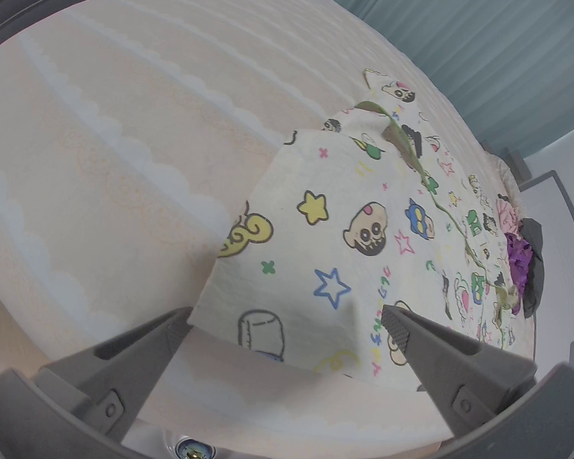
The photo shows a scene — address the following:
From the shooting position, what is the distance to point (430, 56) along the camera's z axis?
0.818m

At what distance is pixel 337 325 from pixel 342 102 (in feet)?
0.763

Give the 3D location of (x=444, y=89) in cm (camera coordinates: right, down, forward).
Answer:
(110.3, -94.5, 94.5)

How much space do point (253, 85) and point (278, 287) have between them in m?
0.170

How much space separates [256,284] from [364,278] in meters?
0.076

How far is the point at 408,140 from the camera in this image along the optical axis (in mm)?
195

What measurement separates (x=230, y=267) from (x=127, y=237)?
54 millimetres

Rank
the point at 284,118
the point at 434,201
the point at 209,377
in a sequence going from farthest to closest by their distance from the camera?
1. the point at 434,201
2. the point at 284,118
3. the point at 209,377

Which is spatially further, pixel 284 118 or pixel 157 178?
pixel 284 118

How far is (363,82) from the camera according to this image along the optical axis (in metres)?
0.264

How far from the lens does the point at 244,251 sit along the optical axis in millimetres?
102

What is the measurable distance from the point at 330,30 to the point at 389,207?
464mm

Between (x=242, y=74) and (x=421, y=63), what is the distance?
59.82 inches

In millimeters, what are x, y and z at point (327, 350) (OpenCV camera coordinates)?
(23, 69, 104)

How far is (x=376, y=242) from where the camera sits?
145 mm

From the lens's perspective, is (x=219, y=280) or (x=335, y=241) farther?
(x=335, y=241)

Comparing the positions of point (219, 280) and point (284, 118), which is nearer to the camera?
point (219, 280)

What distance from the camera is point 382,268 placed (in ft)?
0.466

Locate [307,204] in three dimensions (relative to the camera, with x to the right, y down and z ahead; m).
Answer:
(0.013, -0.016, 0.126)

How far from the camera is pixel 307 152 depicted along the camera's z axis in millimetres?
127

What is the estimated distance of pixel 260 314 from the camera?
0.306 feet

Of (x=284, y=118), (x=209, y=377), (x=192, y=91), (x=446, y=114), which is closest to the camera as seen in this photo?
(x=209, y=377)

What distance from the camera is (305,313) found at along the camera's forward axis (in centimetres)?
10.4
